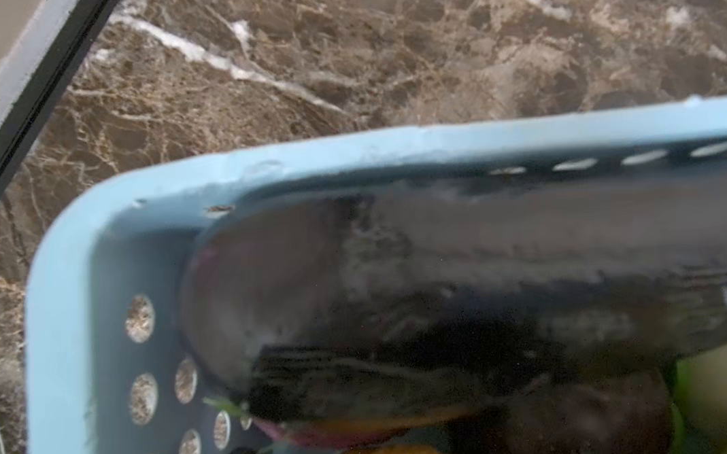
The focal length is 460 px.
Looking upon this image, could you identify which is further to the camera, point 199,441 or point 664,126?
point 199,441

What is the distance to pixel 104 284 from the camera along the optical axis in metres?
0.087

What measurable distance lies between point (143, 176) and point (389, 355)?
2.10 inches

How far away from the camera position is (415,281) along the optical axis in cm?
6.9

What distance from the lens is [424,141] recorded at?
80 millimetres

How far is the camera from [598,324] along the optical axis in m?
0.070

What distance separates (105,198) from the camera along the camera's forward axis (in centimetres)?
8.6

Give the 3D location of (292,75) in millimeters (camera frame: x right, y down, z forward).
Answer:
(-25, -53, 173)

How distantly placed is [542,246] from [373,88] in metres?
0.113

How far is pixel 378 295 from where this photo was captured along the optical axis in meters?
0.069

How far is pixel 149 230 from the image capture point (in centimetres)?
9.1

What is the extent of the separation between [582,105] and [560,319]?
118mm

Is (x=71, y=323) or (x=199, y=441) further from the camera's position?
(x=199, y=441)

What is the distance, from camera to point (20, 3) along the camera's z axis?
0.223 meters

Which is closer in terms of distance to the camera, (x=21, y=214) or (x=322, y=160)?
(x=322, y=160)

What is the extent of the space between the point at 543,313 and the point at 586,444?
0.043m

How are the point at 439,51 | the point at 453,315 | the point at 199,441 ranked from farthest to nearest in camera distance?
the point at 439,51, the point at 199,441, the point at 453,315

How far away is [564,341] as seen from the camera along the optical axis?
0.071 meters

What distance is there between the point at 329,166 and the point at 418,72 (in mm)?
101

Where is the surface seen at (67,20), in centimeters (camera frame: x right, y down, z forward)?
(-14.1, -9.4, 23.5)

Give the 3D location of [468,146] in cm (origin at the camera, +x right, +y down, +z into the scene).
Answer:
(1.9, -1.3, 7.9)

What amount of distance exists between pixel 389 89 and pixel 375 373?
11.9cm

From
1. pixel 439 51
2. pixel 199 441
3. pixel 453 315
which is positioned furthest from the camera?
pixel 439 51
